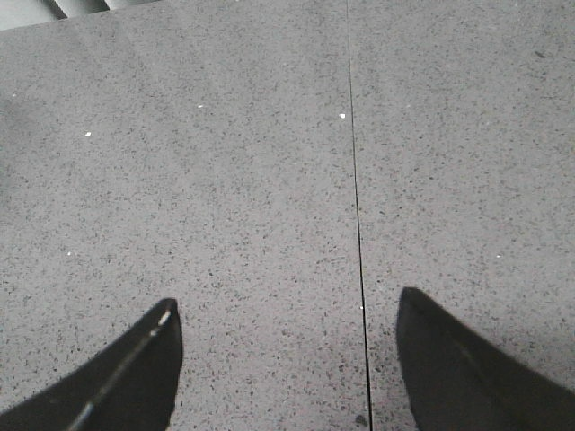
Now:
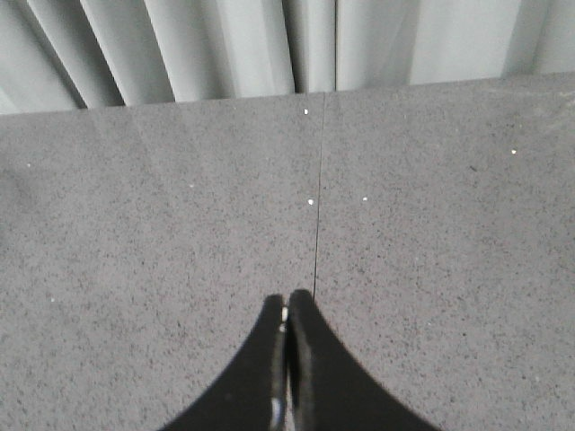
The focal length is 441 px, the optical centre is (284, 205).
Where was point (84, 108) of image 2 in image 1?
[64, 18]
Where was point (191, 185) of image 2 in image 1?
[200, 105]
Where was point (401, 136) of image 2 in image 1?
[446, 18]
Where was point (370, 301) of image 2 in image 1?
[425, 233]
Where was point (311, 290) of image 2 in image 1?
[354, 225]
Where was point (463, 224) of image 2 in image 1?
[531, 128]
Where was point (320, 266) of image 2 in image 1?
[362, 195]
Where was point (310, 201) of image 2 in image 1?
[342, 115]
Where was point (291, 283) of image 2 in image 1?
[330, 218]
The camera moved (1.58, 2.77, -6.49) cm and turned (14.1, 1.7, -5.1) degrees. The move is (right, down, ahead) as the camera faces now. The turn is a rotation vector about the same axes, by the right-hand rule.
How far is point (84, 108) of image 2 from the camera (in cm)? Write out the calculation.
Match in image 1: (64, 18)
Lens distortion: small
Corrected for the turn = (64, 18) rotated by (-14.1, -1.7, 5.1) degrees = (76, 117)
Disparity in y = 117 − 108 = 9 px, too small to triangulate
Estimated depth ≈ 72.8 cm
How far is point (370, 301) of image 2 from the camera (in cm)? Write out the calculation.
Match in image 1: (425, 233)
Lens distortion: small
Corrected for the turn = (425, 233) rotated by (-14.1, -1.7, 5.1) degrees = (409, 358)
Disparity in y = 358 − 301 = 57 px
Pixels from centre = 358 − 205 = 153 px
Depth = (focal length × move down − pixels from centre × move ahead) ÷ disparity = (441 × 2.77 − 153 × (-6.49)) ÷ 57 = (1221.57 − (-992.97)) ÷ 57 = 2214.54 ÷ 57 = 38.9 cm
